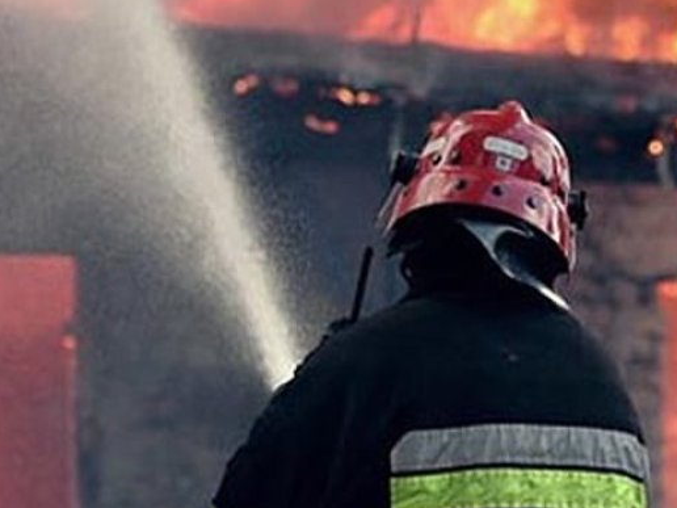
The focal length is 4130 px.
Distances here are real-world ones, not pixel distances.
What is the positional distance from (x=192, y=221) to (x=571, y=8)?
2428 mm

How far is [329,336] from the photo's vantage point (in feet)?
20.4

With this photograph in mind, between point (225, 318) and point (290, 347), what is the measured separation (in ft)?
1.16

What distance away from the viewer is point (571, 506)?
19.7ft

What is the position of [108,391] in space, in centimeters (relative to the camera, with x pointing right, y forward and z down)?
(-67, 1197, 40)

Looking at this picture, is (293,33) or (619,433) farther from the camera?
(293,33)

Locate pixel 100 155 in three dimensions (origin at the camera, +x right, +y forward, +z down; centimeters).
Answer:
(-67, 1161, -28)

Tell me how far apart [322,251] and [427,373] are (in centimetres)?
659

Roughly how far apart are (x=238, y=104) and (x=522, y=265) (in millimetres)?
5786

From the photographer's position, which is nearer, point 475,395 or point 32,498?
point 475,395

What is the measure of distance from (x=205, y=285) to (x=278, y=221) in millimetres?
444

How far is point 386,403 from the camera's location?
587cm

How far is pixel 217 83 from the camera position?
1192cm

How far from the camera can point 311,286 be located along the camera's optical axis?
12407 millimetres

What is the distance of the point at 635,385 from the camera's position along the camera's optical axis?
13887 mm

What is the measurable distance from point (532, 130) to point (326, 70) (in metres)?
5.66

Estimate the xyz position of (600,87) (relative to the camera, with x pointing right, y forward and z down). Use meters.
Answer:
(0.84, 13.25, -0.53)

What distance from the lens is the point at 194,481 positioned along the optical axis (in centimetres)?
1221

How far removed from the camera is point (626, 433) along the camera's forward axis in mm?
6221

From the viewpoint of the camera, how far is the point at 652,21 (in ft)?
46.0
